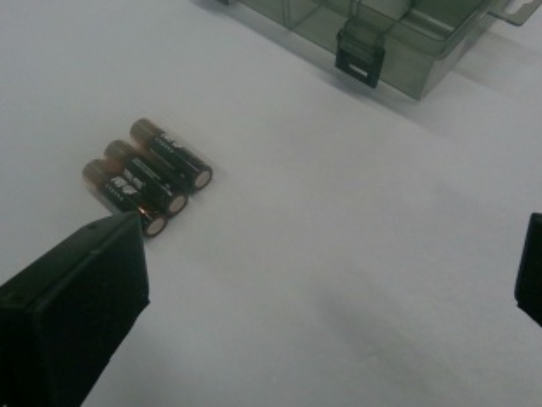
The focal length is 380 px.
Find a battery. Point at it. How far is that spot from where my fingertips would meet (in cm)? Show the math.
Where the fingertips would meet: pixel (323, 229), depth ≈ 11.2 cm
Battery: pixel (111, 186), depth ≈ 17.8 cm
Ahead = object depth - fingertip depth = 17.8 - 11.2 = 6.6 cm
Right of the fingertips ≈ -9.5 cm
Down from the fingertips ≈ -1.7 cm
Straight-line distance = sqrt(ahead^2 + right^2 + down^2) = sqrt(6.6^2 + (-9.5)^2 + (-1.7)^2) = 11.7 cm
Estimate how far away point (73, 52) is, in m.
0.241
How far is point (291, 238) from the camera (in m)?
0.176
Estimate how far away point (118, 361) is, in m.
0.155
